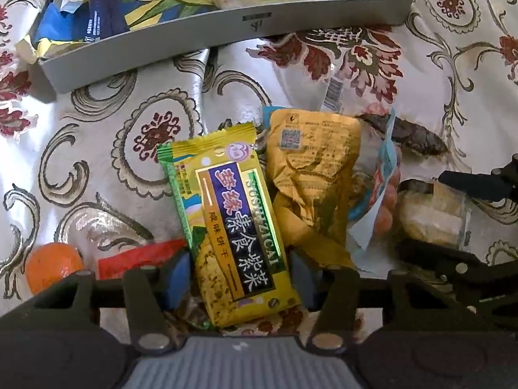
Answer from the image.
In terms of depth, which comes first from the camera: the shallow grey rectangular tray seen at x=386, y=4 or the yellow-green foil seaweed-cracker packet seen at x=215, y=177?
The yellow-green foil seaweed-cracker packet

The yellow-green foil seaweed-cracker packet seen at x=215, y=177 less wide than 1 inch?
No

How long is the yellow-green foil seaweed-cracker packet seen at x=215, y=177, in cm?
10.3 centimetres

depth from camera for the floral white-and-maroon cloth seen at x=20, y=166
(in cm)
16.8 centimetres

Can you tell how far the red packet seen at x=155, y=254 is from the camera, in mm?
160 millimetres

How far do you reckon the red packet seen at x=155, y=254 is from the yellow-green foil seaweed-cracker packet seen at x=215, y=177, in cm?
5.6 centimetres

